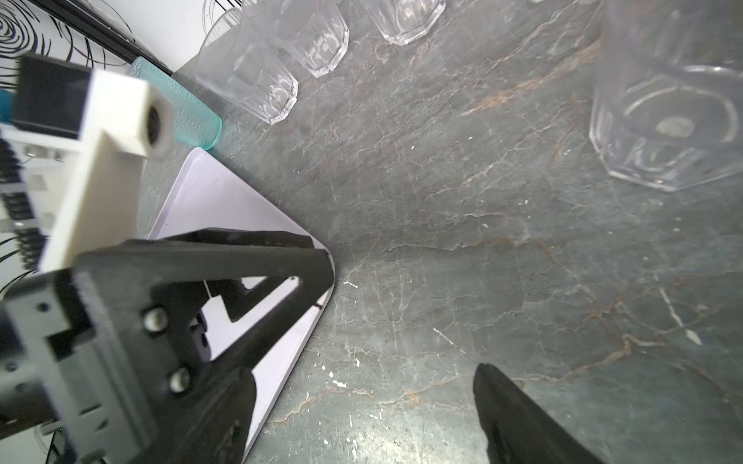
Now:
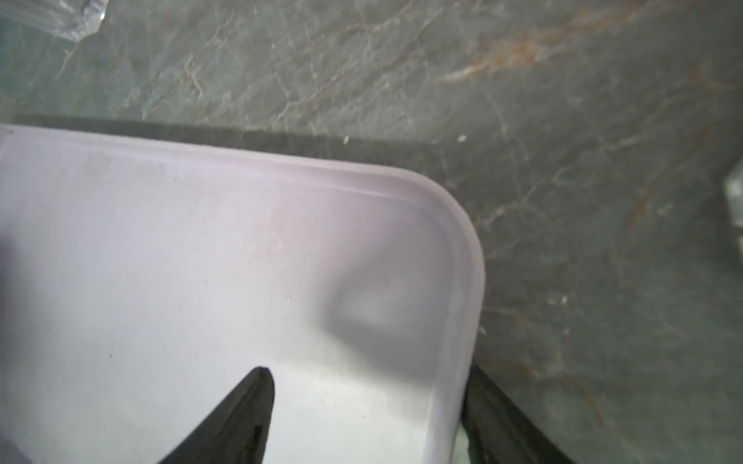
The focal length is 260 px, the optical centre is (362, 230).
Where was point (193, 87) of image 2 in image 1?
[333, 136]
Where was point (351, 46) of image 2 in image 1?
[416, 108]
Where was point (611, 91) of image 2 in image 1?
[536, 109]
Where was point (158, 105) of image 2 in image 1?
[312, 147]
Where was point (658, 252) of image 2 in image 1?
[567, 171]
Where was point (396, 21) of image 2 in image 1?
[437, 96]
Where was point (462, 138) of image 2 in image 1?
[470, 138]
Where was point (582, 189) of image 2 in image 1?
[528, 150]
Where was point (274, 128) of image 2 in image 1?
[375, 148]
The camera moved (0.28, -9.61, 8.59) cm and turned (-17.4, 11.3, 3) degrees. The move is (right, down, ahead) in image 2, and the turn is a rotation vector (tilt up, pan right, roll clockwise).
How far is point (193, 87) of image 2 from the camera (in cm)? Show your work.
In image 1: (333, 136)
Lens distortion: small, but non-square pixels can throw off triangulation
Depth ≈ 14.0 cm
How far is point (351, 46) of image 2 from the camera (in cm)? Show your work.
In image 1: (416, 108)
Lens distortion: small, but non-square pixels can throw off triangulation
Depth ≈ 10.9 cm
